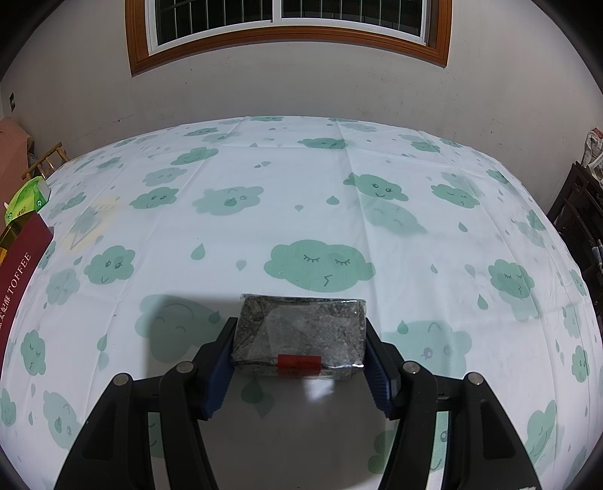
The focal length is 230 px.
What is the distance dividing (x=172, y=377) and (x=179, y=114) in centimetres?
126.3

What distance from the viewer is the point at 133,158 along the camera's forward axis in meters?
0.30

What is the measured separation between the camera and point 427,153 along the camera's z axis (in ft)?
0.97

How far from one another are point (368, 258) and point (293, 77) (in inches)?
39.75

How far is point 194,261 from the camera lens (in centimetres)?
15.7

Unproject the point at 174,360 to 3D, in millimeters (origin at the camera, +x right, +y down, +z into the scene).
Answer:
(-71, 57, 111)

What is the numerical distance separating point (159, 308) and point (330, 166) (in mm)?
219

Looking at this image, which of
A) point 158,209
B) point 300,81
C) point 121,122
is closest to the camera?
point 158,209

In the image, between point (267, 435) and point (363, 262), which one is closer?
point (267, 435)

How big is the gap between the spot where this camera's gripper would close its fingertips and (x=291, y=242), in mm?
63

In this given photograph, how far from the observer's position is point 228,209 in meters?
0.19

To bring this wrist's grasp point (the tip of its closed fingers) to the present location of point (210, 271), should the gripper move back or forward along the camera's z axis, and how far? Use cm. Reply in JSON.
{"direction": "forward", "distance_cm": 2.2}

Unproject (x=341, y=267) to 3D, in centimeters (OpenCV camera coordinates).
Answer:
(3.0, 0.5, 15.4)

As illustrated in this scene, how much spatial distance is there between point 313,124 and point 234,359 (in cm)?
37.7

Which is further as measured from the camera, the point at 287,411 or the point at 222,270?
the point at 222,270

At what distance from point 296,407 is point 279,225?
130mm

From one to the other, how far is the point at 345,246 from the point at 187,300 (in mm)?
115

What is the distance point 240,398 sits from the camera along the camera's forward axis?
10.1cm

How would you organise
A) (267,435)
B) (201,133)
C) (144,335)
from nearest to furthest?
(267,435) → (144,335) → (201,133)

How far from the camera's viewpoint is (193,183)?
225 mm

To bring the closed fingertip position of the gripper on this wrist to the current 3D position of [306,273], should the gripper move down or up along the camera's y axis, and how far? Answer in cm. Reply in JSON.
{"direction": "up", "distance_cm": 2.8}

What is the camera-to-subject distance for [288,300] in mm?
107

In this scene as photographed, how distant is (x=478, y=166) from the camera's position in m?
0.30

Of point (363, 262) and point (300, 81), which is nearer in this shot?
point (363, 262)

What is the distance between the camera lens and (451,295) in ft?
0.45

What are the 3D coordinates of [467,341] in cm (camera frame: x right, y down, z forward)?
(11.2, 5.3, 11.5)

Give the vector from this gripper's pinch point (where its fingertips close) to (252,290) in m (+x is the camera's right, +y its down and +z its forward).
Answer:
(-0.029, -0.018, 0.013)
